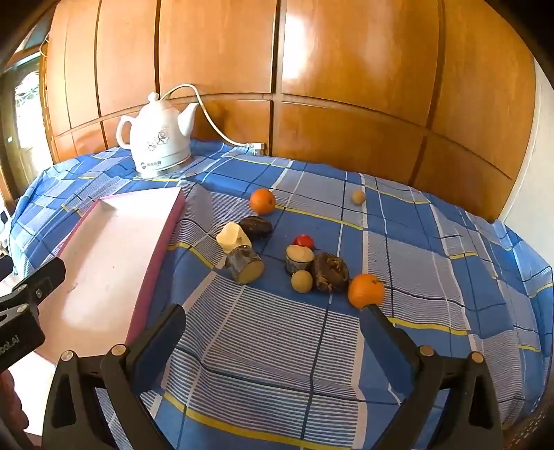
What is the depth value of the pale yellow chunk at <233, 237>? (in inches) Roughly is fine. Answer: about 10 in
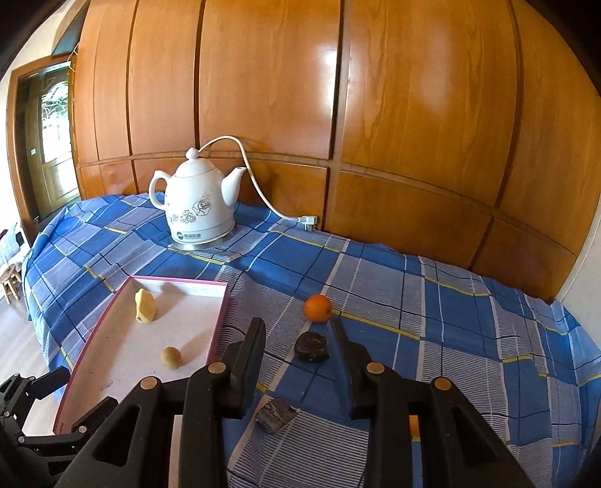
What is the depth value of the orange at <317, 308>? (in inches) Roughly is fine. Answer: about 12 in
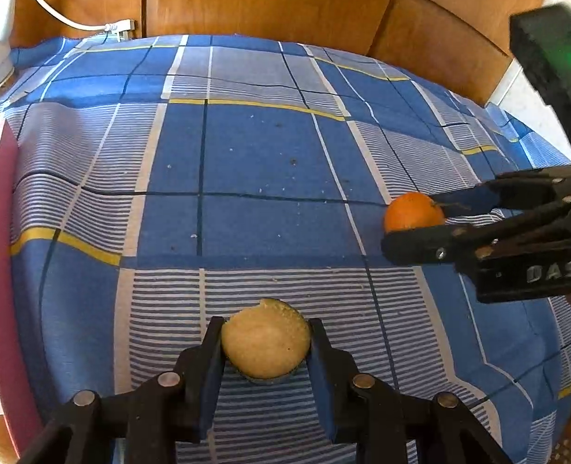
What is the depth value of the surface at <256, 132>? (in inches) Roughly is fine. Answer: about 8 in
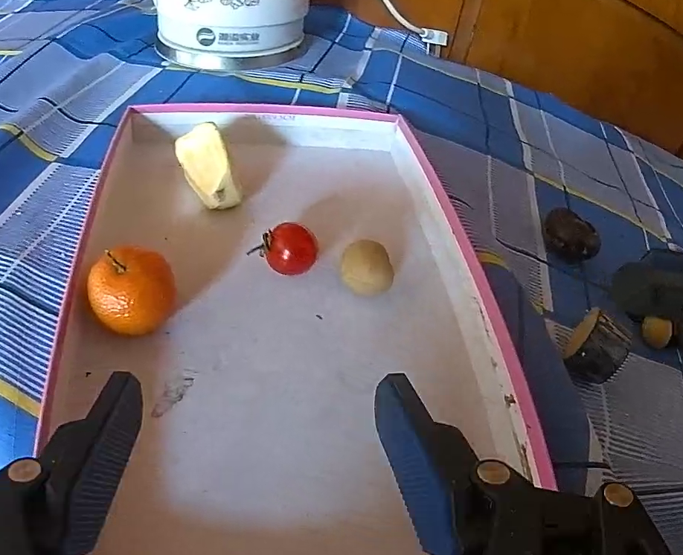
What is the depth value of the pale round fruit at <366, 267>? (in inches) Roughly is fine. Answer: about 8 in
